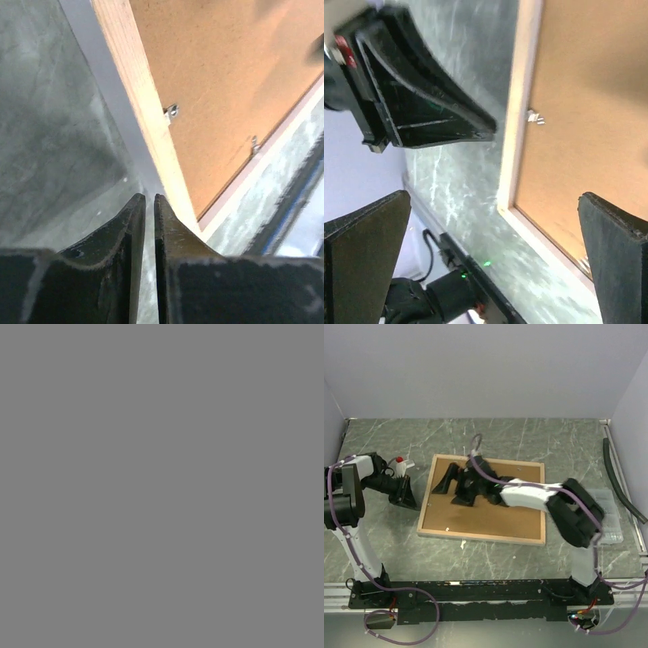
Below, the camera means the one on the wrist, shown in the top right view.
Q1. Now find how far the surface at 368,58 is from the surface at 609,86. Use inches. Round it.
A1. Approx. 6 in.

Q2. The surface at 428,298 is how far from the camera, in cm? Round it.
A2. Approx. 40 cm.

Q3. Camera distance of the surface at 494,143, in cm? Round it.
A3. Approx. 30 cm.

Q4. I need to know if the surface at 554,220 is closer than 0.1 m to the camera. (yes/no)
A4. No.

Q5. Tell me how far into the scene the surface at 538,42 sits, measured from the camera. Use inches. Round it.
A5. Approx. 8 in.

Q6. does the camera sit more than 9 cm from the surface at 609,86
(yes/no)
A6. Yes.

